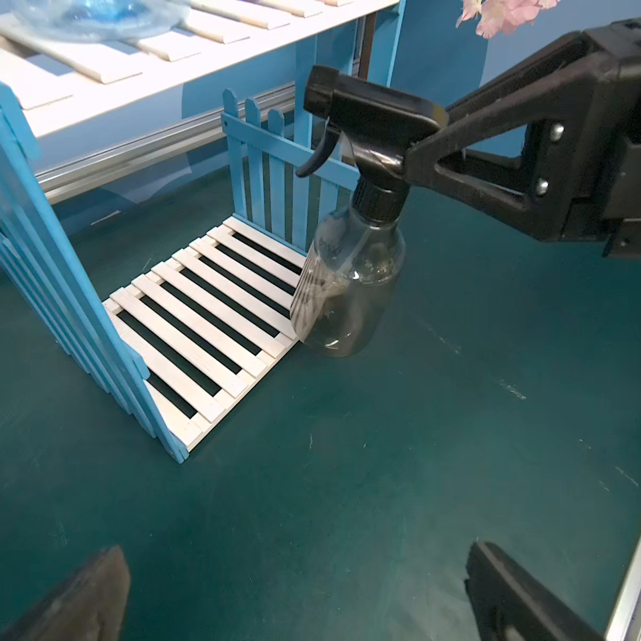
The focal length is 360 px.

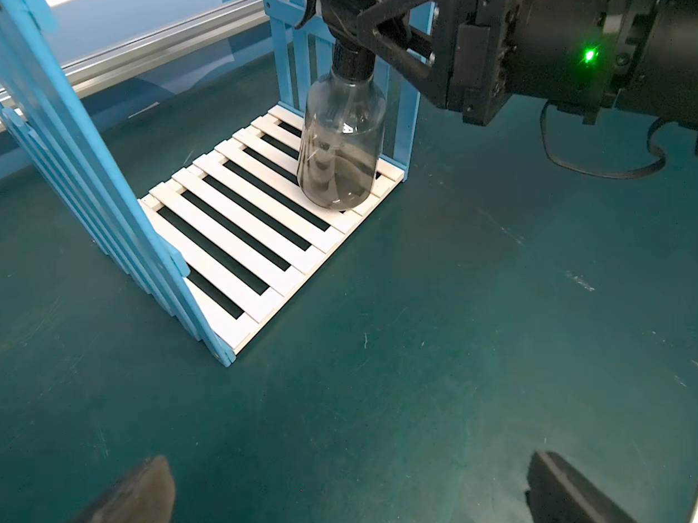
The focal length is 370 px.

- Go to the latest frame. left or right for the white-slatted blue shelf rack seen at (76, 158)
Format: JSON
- {"value": "left"}
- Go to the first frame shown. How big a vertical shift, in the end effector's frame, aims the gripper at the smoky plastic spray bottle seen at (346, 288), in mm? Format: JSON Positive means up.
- {"up_mm": 10}
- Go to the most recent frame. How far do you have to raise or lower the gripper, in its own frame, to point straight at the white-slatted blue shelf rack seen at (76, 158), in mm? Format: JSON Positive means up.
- {"up_mm": 42}
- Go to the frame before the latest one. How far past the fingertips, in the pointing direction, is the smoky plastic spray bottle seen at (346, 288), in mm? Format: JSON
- {"value_mm": 161}
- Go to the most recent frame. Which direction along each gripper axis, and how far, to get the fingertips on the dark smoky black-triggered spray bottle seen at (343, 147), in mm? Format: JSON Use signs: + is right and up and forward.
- {"right_mm": -6, "up_mm": 7, "forward_mm": 268}
